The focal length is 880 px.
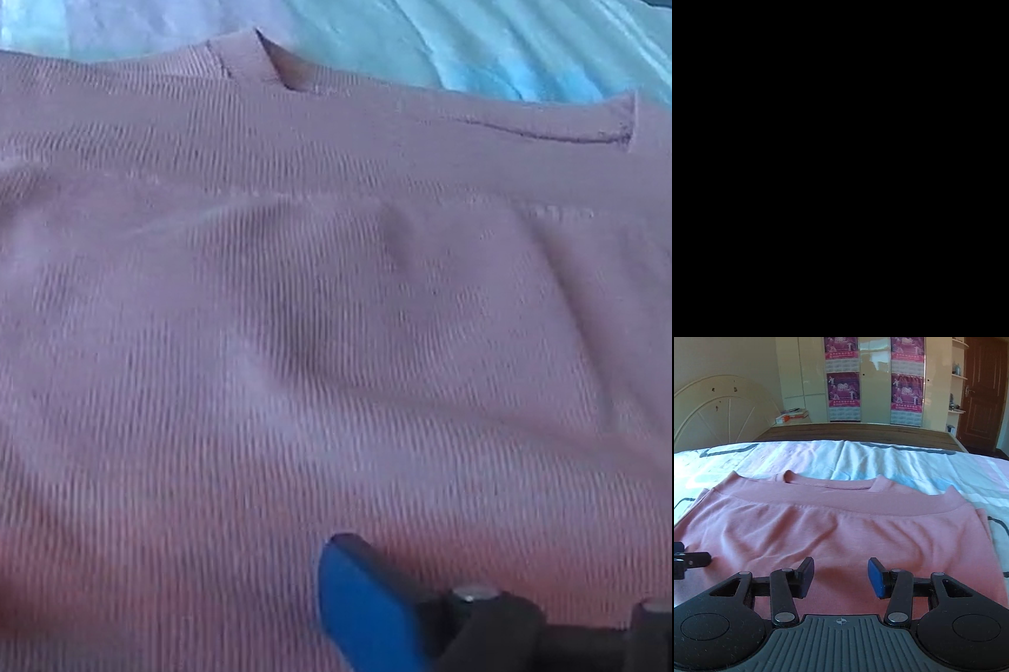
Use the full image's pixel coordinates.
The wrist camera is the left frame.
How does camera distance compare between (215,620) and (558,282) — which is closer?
(215,620)

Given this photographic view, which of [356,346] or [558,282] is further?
[558,282]

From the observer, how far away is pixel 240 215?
240mm

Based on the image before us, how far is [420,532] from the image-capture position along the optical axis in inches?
7.26

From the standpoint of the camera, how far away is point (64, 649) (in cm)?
15.0

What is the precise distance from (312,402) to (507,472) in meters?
0.049

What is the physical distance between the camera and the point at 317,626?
6.52 inches

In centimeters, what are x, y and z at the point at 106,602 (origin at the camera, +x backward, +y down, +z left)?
(-15.9, 5.2, 4.3)

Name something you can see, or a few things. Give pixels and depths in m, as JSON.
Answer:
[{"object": "pink knit garment", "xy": [204, 349], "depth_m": 0.206}]

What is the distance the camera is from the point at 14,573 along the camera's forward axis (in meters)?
0.158

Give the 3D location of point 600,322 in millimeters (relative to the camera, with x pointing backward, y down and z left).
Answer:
(-251, -4, -79)

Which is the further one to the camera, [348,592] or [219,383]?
[219,383]

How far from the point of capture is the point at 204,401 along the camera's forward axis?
196 mm

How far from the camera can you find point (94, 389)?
0.631 ft

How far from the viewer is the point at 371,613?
12.8 centimetres

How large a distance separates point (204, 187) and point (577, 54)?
0.250 m

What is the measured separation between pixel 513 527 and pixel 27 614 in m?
0.106
